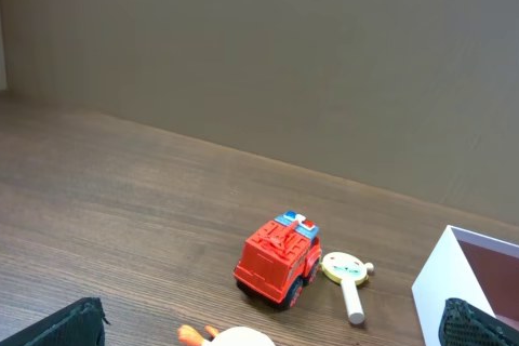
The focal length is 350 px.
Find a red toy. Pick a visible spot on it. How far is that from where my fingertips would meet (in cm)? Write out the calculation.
Where the fingertips would meet: pixel (271, 315), depth ~ 9.5 cm
Red toy: pixel (277, 266), depth ~ 29.7 cm
Forward = object depth - fingertip depth = 29.7 - 9.5 = 20.2 cm
Right of the fingertips ~ 0.3 cm
Down from the fingertips ~ 3.0 cm
Total distance = sqrt(forward**2 + right**2 + down**2) = sqrt(20.2**2 + 0.3**2 + 3.0**2) = 20.4 cm
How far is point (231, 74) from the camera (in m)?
0.570
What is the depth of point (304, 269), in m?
0.336
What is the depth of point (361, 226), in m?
0.498
